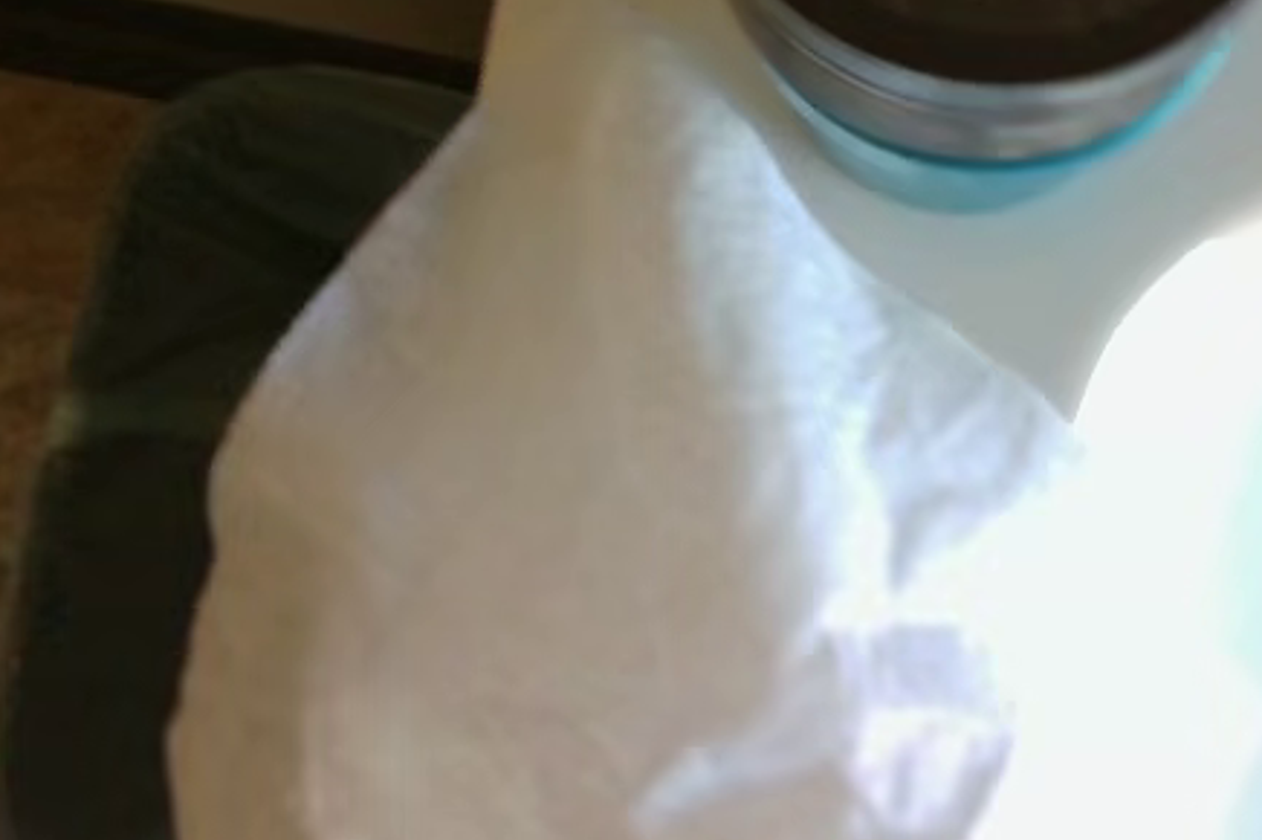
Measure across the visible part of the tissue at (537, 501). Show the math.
Physical size ≈ 12.8 cm
Opposite edges: (232, 429), (1000, 612)
Size in pixels = √((1000 − 232)² + (612 − 429)²) = 790 px
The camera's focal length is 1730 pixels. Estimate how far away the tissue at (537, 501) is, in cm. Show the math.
Depth = focal length × physical size / size in pixels = 1730 × 12.8 / 790 = 28.0 cm
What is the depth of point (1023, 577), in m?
0.282
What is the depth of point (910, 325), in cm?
29.0
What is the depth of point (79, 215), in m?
1.141
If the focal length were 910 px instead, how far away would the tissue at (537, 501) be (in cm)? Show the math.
Depth = focal length × physical size / size in pixels = 910 × 12.8 / 790 = 14.7 cm
